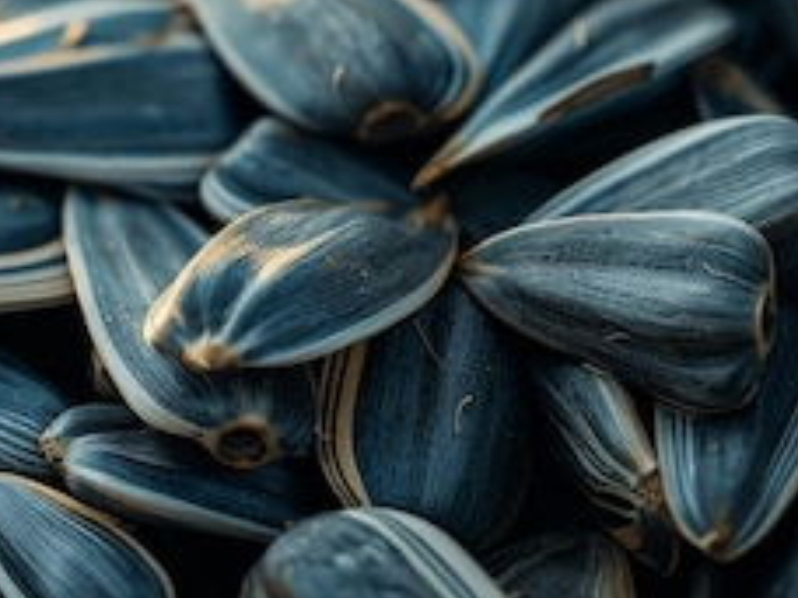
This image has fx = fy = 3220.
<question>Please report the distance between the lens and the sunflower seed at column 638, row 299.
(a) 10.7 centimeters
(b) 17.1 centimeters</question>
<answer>a</answer>
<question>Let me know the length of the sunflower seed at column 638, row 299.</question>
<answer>1.1 centimeters</answer>
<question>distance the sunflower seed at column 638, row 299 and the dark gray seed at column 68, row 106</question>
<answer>2.2 centimeters</answer>
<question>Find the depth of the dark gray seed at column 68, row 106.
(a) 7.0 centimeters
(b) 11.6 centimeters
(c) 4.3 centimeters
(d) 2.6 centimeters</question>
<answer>b</answer>
